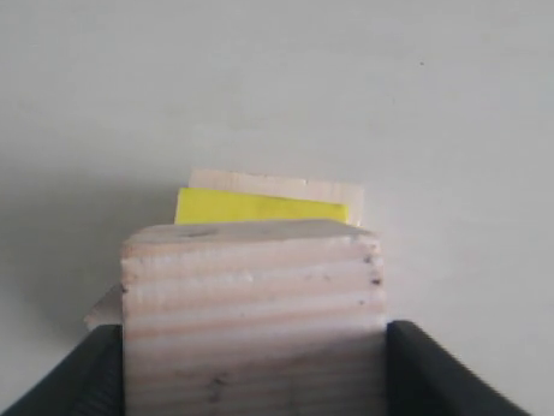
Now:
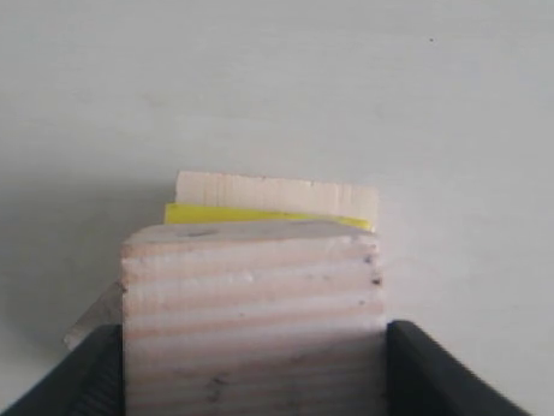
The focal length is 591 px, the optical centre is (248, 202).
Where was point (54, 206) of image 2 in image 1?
[78, 201]
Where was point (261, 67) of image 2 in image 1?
[267, 81]
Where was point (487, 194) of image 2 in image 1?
[469, 200]
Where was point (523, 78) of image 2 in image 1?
[503, 96]
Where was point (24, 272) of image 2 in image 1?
[49, 260]
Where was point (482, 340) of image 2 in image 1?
[462, 333]
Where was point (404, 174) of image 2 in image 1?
[394, 180]
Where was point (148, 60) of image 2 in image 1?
[166, 73]
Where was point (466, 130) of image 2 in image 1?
[452, 142]
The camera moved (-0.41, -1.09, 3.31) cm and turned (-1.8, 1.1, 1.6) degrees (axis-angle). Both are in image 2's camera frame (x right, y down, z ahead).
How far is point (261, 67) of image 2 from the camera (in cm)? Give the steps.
Same point in image 1: (267, 81)
Lens distortion: small
With the camera's turn undone = (267, 81) rotated by (1.8, -1.1, -1.6) degrees = (252, 61)
Shift in x = 252 - 261 = -9 px, too small to triangulate
Estimated depth ≈ 32.2 cm
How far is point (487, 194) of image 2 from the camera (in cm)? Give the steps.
Same point in image 1: (469, 200)
Lens distortion: small
With the camera's turn undone = (469, 200) rotated by (1.8, -1.1, -1.6) degrees = (456, 176)
Shift in x = 456 - 487 = -31 px
Pixels from centre = 456 - 248 = 208 px
Depth = (focal length × move right - pixels from centre × move ahead) / shift = (591 × (-0.41) - 208 × 3.31) / (-31) = (-242.31 - 688.48) / (-31) = -930.79 / (-31) = 30.0 cm
